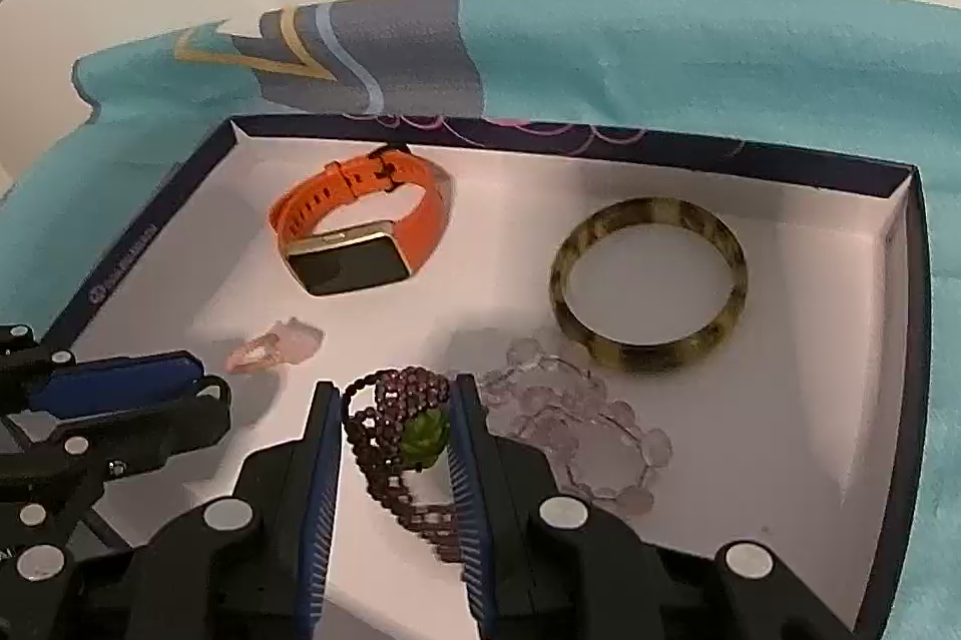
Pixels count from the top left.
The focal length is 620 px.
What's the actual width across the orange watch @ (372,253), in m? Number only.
0.063
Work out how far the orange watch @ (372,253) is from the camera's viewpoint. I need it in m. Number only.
0.210
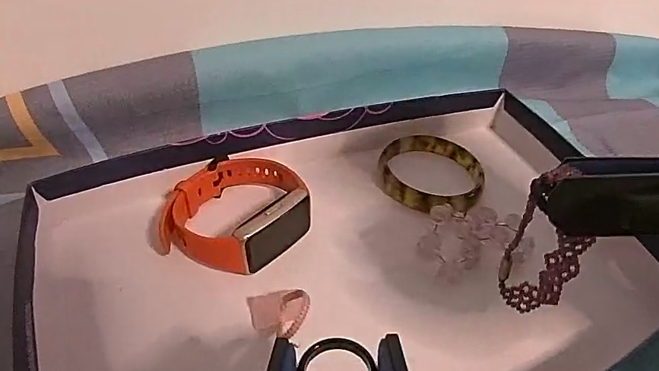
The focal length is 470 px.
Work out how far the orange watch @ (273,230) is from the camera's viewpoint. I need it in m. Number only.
0.201
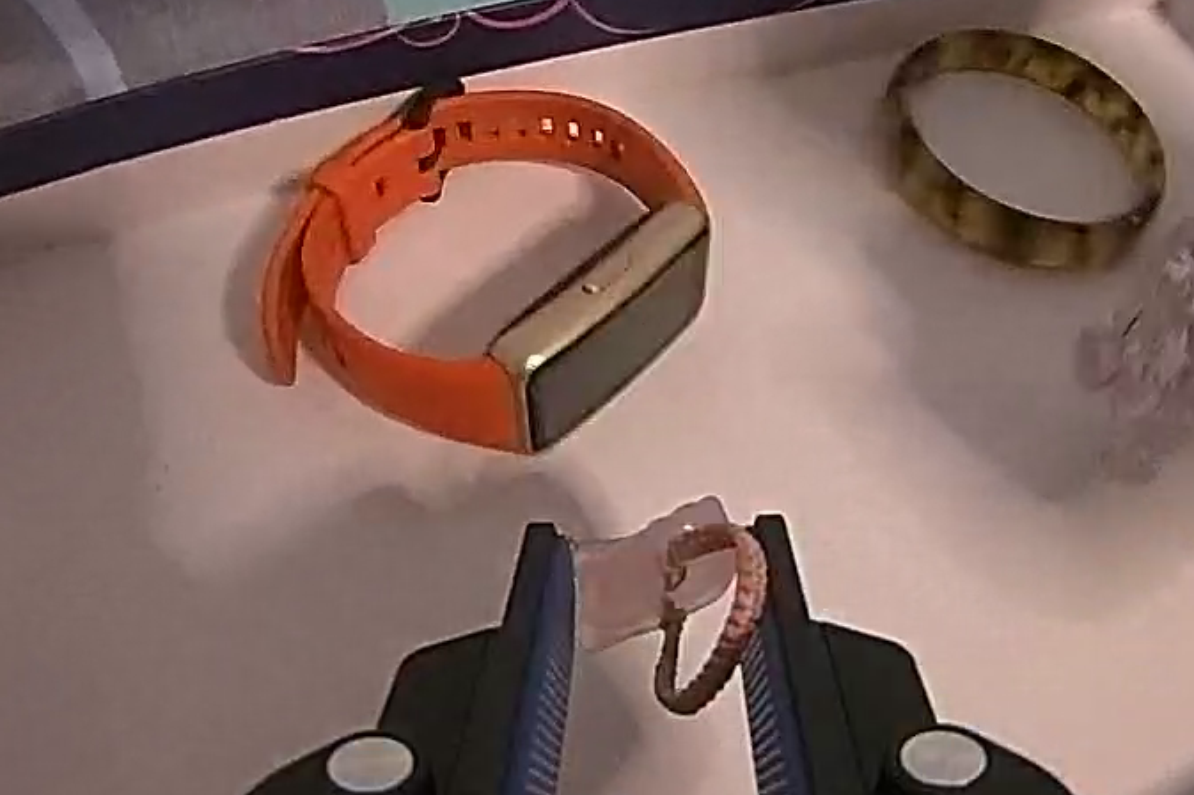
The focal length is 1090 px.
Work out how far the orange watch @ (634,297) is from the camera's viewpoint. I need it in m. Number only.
0.159
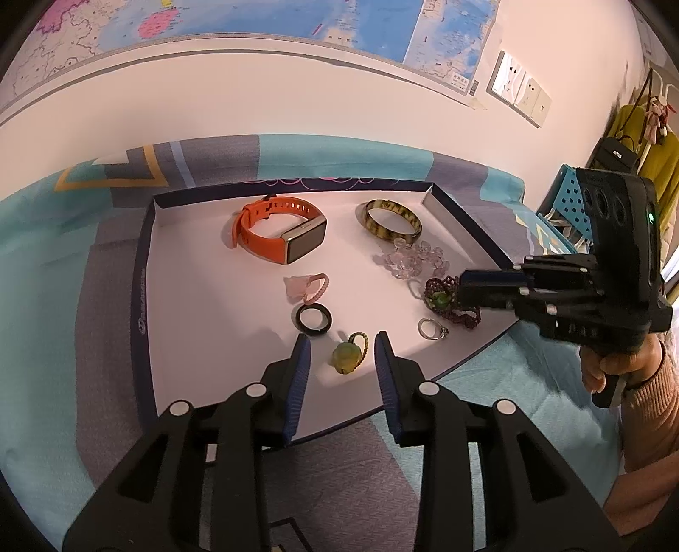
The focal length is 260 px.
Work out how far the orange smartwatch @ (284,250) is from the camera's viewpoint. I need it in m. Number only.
0.170
